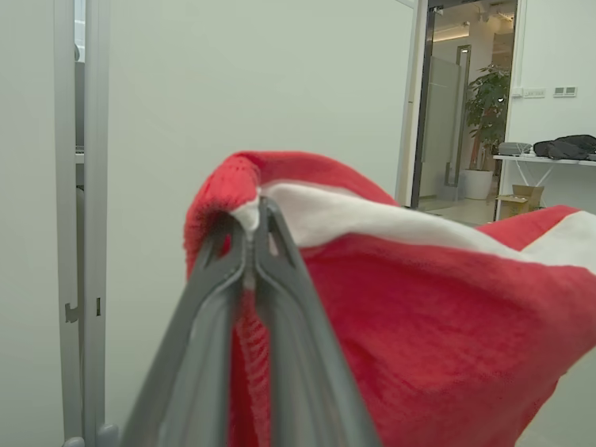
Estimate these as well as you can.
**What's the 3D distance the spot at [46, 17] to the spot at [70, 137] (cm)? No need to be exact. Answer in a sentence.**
Going straight from the spot at [46, 17] to the spot at [70, 137] covers 20 centimetres.

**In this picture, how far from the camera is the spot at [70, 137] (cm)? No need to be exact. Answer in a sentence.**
The z-distance from the camera to the spot at [70, 137] is 60 centimetres.

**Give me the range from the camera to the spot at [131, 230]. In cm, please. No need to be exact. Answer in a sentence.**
In this image, the depth of the spot at [131, 230] is roughly 71 centimetres.

